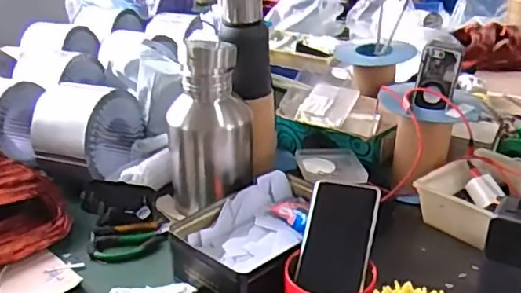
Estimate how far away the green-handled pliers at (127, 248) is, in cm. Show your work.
Edges: (89, 245), (165, 238)
Real size parallel to the image plane ≈ 10.3 cm
Apparent size = √((165 - 89)² + (245 - 238)²) = 76 px
Focal length ≈ 570 px
Depth = focal length × real size / apparent size = 570 × 10.3 / 76 = 77.2 cm
